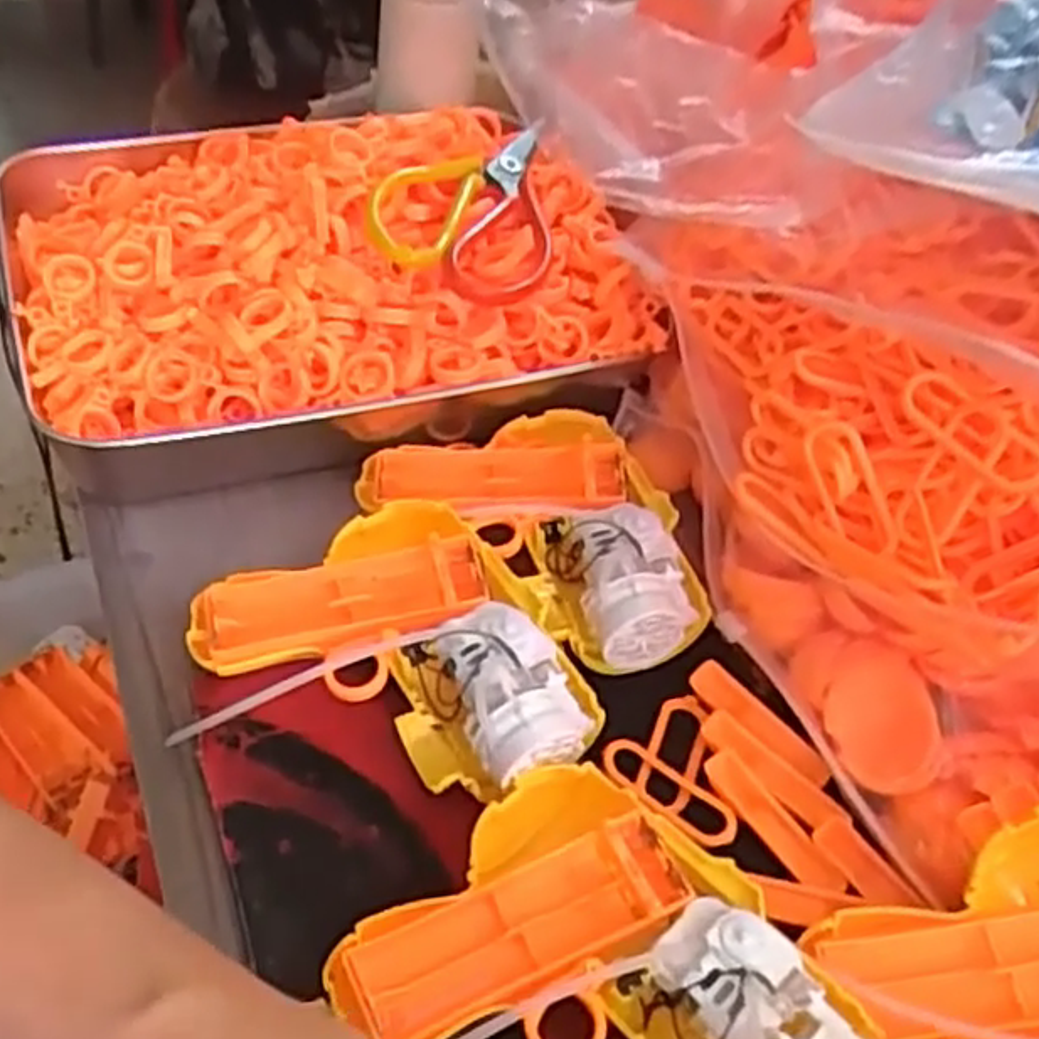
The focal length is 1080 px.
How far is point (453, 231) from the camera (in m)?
0.528
